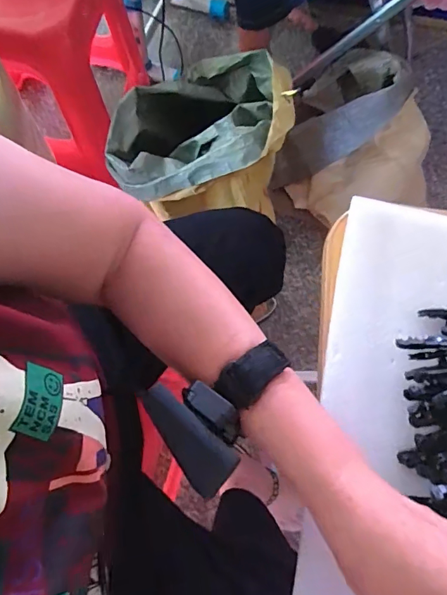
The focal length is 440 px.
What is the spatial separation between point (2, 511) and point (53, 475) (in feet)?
0.094

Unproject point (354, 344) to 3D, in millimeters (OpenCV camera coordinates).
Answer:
(101, 35, 345)

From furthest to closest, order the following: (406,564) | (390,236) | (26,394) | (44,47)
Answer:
(44,47)
(390,236)
(406,564)
(26,394)

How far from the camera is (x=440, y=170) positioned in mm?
1211

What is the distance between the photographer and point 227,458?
10.50 inches

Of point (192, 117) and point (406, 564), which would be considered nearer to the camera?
point (406, 564)

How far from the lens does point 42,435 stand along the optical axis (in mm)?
217

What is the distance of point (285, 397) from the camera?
27.2 centimetres

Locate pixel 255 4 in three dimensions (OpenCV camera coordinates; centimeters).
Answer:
(7.2, -66.4, 94.2)

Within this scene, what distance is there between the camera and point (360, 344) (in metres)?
0.346

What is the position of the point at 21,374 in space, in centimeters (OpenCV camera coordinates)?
(-9.7, 3.6, 21.2)

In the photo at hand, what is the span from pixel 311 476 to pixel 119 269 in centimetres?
17.6

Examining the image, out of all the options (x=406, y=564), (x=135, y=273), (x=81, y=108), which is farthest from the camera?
(x=81, y=108)

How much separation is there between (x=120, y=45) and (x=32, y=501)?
1.104 metres

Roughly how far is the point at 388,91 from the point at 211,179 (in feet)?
1.517

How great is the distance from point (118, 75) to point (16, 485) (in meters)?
1.273

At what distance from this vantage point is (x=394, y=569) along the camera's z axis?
235 mm

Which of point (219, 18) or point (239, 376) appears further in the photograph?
point (219, 18)

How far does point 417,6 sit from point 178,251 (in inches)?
56.56

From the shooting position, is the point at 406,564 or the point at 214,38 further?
the point at 214,38

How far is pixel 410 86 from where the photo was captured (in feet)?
2.890

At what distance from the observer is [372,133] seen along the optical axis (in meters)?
0.938

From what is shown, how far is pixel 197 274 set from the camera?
0.300 metres
